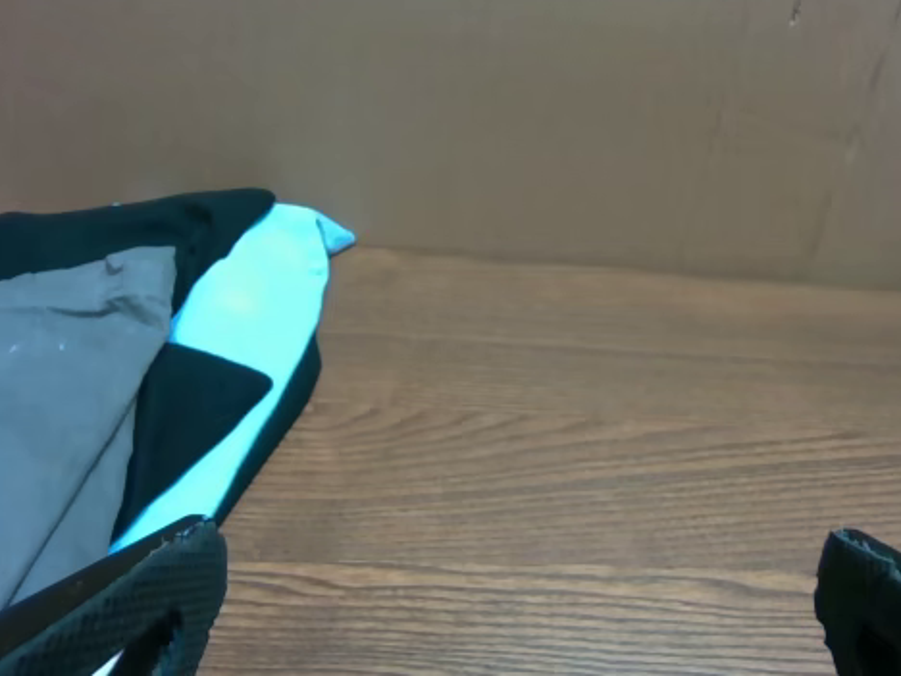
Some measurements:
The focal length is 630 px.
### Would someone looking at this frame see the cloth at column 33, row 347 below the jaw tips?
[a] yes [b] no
[b]

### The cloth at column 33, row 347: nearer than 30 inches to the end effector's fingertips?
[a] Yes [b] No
[a]

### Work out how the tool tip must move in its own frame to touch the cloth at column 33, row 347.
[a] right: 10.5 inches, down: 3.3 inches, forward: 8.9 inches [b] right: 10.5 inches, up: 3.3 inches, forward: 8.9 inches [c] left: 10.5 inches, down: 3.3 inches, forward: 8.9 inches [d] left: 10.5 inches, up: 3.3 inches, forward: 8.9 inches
[c]

